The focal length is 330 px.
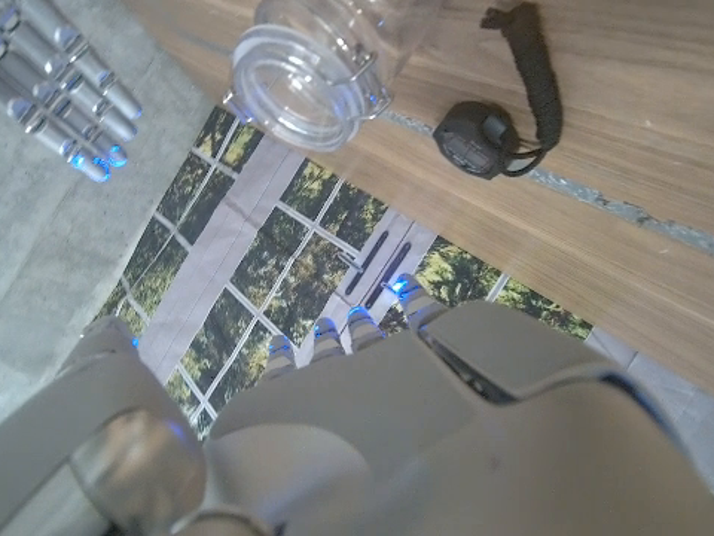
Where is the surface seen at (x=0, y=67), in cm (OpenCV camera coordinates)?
(-24.7, -12.8, 20.0)

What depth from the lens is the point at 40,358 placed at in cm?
80.7

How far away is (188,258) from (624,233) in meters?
0.77

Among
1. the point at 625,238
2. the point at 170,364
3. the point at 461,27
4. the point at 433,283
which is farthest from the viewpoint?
the point at 170,364

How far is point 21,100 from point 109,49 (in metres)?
0.61

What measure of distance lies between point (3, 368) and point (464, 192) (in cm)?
114.6

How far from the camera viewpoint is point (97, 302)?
86.3cm

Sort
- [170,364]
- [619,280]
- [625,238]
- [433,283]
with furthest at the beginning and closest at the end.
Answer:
1. [170,364]
2. [433,283]
3. [619,280]
4. [625,238]

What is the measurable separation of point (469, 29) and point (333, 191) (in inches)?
18.44

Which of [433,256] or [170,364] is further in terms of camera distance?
[170,364]

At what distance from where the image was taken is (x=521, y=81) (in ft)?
0.70

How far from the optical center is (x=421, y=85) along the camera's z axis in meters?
0.27

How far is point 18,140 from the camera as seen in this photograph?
587 millimetres

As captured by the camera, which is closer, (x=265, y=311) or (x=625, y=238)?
(x=625, y=238)

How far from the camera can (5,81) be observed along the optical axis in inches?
8.02

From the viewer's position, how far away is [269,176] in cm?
73.3

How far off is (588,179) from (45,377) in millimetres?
1257

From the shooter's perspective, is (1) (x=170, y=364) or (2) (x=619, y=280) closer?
(2) (x=619, y=280)

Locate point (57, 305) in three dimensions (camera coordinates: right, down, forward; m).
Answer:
(-0.802, 0.093, 0.782)

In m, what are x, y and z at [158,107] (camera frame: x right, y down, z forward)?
(-0.493, -0.364, 0.768)

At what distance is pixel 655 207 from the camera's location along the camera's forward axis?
23.5 cm

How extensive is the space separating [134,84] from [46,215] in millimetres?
345

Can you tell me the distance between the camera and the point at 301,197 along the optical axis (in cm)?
68.4
